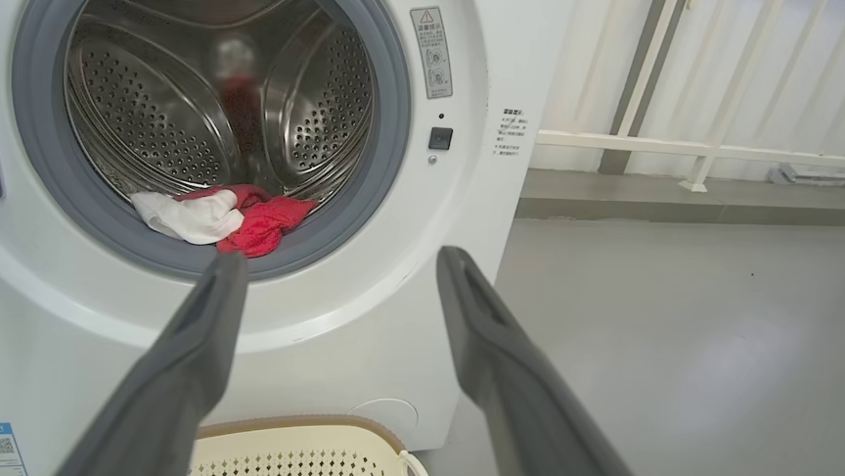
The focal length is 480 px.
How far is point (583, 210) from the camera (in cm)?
153.2
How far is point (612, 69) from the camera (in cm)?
158.1
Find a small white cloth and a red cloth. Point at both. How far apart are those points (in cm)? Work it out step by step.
Small white cloth: at (198, 220), depth: about 51.5 cm
Red cloth: at (272, 213), depth: about 52.5 cm
Difference in the image plane: about 8.0 cm
Depth difference = 52.5 - 51.5 = 1.0 cm
Distance = sqrt(difference in the image plane^2 + depth difference^2) = sqrt(8.0^2 + 1.0^2) = 8.1 cm
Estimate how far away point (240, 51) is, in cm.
72.7
